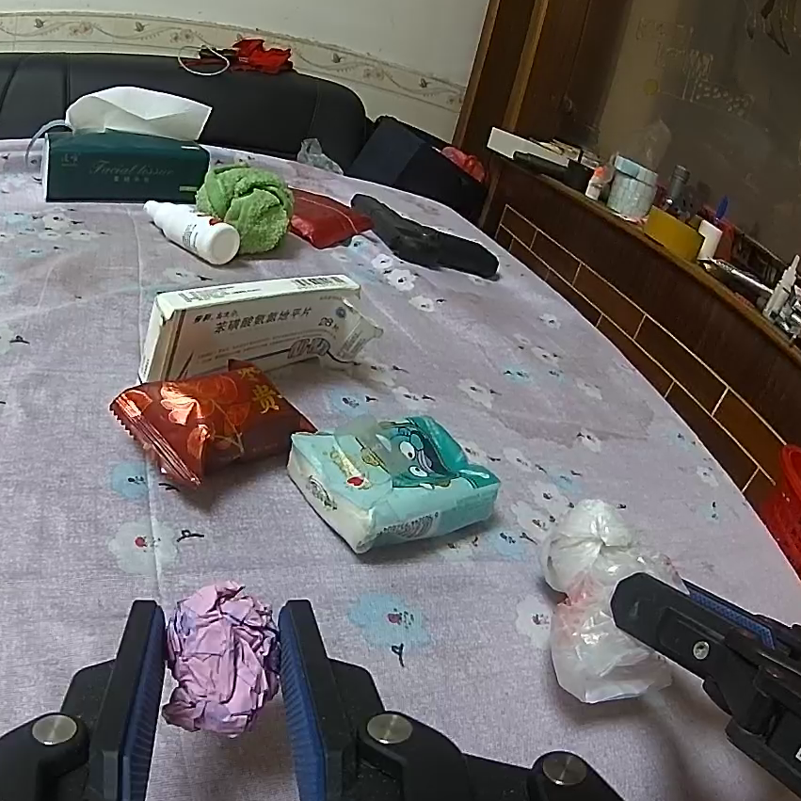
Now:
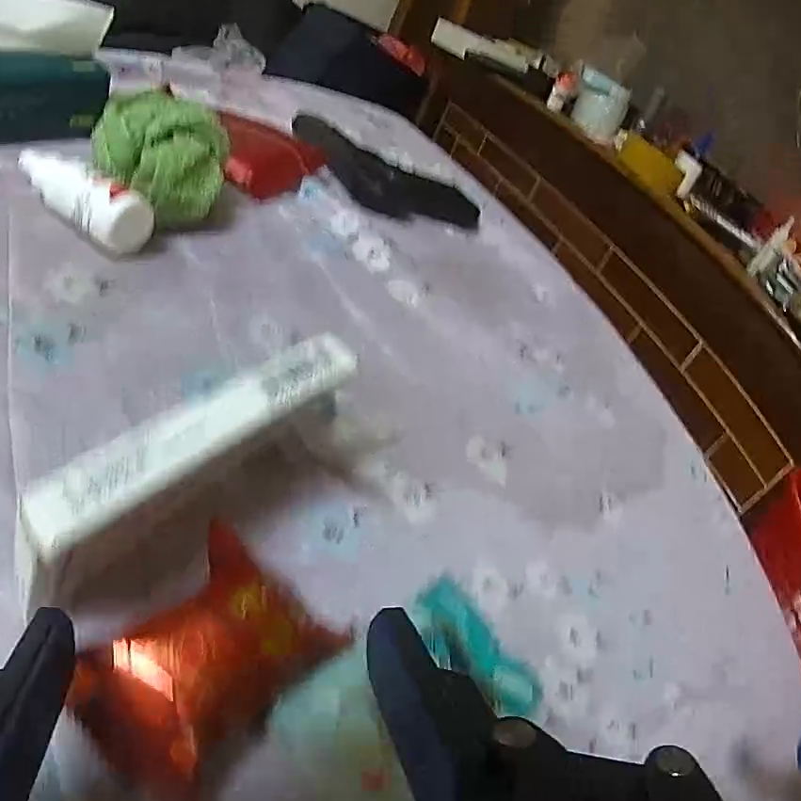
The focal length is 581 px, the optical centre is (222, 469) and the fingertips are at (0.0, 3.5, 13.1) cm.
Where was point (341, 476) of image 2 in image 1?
[359, 381]
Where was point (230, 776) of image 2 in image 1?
[261, 486]
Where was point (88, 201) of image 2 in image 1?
[193, 229]
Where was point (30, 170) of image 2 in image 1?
[152, 212]
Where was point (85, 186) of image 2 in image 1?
[192, 219]
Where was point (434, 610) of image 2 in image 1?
[412, 423]
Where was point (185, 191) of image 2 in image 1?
[261, 226]
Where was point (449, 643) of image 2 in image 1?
[423, 441]
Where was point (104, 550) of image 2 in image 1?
[197, 334]
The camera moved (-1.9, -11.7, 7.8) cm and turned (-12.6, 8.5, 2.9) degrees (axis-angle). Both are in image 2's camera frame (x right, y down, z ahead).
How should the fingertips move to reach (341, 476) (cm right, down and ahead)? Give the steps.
Match in image 1: (359, 381)
Lens distortion: small
With the camera's turn undone = (359, 381) rotated by (12.6, -8.5, -2.9) degrees = (268, 242)
Shift in y = 242 - 476 = -234 px
Pixels from centre = 242 - 469 = -227 px
Depth = (focal length · move down - pixels from centre · move ahead) / shift = (581 · (-11.7) - (-227) · 7.8) / (-234) = (-6797.7 - (-1770.6)) / (-234) = -5027.1 / (-234) = 21.5 cm
Right of the camera = (x - centre x) · depth / focal length = (341 - 222) · 21.5 / 581 = 4.4 cm
Down from the camera = (y - centre y) · depth / focal length = (476 - 469) · 21.5 / 581 = 0.3 cm
Offset = (right, down, depth) - fingertips = (4.4, 0.3, 21.5) - (0.0, 3.5, 13.1) = (4.4, -3.2, 8.4) cm
Between the fingers? no
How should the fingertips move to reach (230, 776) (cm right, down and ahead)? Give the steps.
Match in image 1: (261, 486)
Lens distortion: too large to triangulate
Depth ≈ 13.6 cm
Right of the camera ≈ 0.2 cm
Down from the camera ≈ 8.0 cm
Offset = (right, down, depth) - fingertips = (0.2, 8.0, 13.6) - (0.0, 3.5, 13.1) = (0.2, 4.5, 0.5) cm
Between the fingers? no
